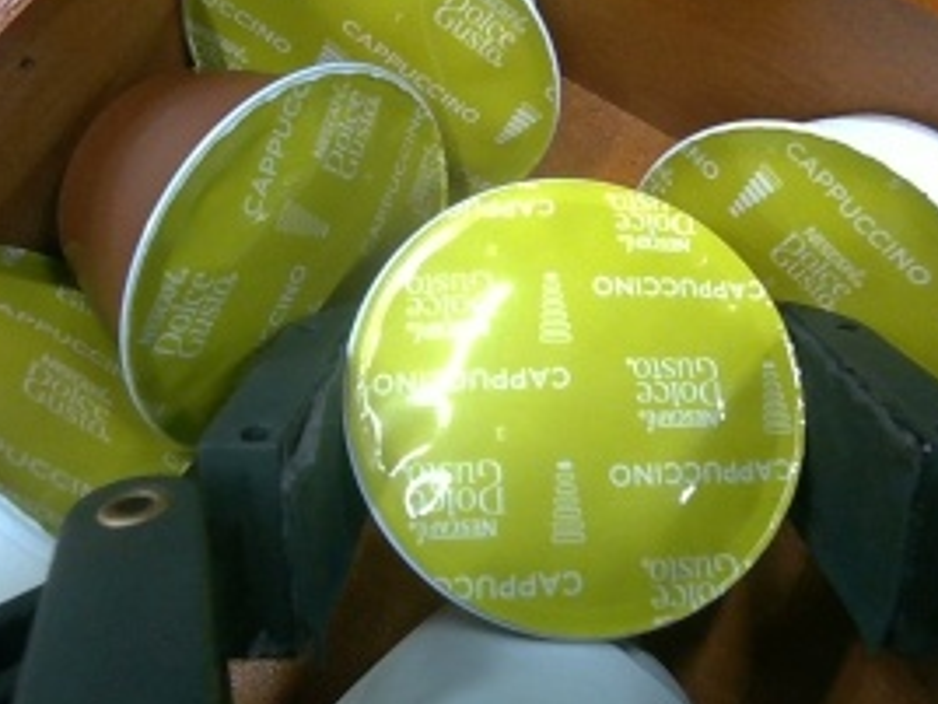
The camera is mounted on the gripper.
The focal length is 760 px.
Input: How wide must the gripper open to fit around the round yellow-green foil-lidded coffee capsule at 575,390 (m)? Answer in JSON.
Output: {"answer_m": 0.047}
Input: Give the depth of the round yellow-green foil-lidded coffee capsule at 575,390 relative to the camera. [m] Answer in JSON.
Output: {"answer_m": 0.075}
